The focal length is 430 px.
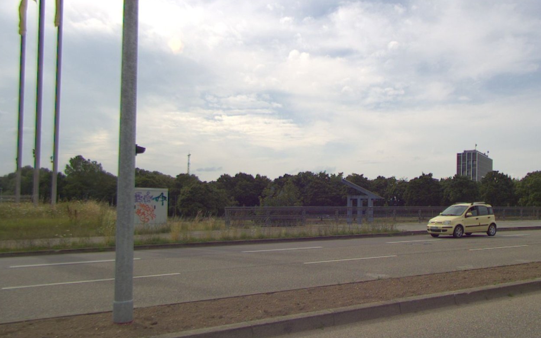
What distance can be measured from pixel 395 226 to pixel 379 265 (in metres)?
12.5

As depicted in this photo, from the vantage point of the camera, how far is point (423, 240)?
15.3 m

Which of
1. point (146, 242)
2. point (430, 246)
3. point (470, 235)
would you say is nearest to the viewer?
point (430, 246)

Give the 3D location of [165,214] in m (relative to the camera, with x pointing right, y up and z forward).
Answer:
(-5.22, -2.22, 22.15)

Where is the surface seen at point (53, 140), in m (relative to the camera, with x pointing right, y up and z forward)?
(-14.31, 1.72, 30.42)

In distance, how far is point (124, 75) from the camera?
470 cm

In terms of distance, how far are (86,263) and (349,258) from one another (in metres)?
6.45

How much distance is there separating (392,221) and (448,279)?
15.0 m

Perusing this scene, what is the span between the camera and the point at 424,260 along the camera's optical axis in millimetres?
9892

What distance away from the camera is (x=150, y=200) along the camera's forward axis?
71.4ft

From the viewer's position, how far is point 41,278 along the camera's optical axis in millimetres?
8821

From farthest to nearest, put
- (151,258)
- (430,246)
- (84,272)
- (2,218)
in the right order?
1. (2,218)
2. (430,246)
3. (151,258)
4. (84,272)

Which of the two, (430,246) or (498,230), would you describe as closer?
(430,246)

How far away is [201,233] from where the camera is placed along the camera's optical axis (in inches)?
679

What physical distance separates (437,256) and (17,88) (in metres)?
31.8

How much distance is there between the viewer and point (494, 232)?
18.7 meters

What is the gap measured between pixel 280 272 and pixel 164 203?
14481 mm

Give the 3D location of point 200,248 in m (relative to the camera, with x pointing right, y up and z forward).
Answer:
(-2.29, -2.57, 14.50)

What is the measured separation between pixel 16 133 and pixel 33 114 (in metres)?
6.29

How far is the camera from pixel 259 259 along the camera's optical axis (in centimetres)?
1064

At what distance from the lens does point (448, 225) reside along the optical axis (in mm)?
18554

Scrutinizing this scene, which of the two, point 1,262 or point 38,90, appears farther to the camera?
point 38,90

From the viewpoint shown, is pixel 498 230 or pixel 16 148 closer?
pixel 498 230
